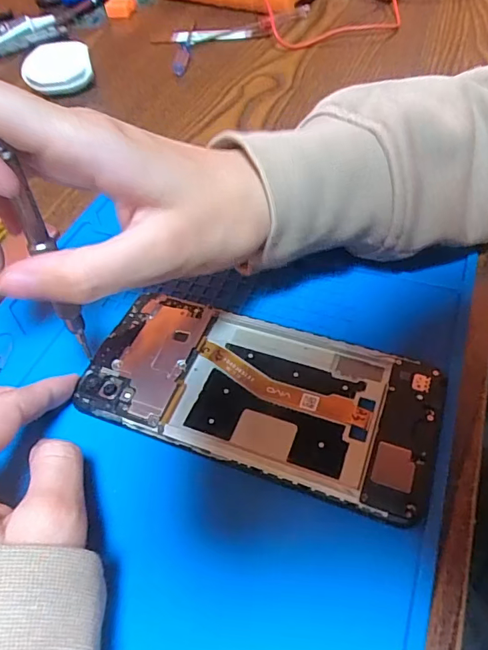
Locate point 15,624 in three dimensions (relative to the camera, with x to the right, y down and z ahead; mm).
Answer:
(-59, 77, 122)

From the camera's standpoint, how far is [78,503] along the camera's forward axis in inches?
6.13

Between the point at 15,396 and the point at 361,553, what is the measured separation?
0.452ft

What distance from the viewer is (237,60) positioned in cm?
43.1

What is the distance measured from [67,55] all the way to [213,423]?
1.217 ft

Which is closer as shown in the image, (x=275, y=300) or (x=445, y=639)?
(x=445, y=639)

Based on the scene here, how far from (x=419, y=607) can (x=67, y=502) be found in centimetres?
12.0

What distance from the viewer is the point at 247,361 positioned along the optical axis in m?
0.219

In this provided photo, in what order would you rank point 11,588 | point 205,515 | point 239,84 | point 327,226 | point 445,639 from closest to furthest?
point 11,588 → point 445,639 → point 205,515 → point 327,226 → point 239,84

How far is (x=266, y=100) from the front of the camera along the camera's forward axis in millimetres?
385

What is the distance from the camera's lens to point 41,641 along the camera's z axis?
12.4 centimetres

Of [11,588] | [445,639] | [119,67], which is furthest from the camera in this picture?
[119,67]

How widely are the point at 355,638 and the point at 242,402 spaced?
0.305 feet

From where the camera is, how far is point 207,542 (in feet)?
0.575

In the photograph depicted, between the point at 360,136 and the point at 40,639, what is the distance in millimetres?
221

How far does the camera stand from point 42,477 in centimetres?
15.9

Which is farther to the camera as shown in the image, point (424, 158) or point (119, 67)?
point (119, 67)

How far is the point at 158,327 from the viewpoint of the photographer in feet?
0.745

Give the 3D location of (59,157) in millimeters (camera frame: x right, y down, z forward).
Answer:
(-58, -53, 150)

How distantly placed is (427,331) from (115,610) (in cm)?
17.3

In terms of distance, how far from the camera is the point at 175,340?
222 mm

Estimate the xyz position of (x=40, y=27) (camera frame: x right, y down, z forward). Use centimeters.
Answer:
(-21.2, -31.0, 49.8)

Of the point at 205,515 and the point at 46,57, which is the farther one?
the point at 46,57
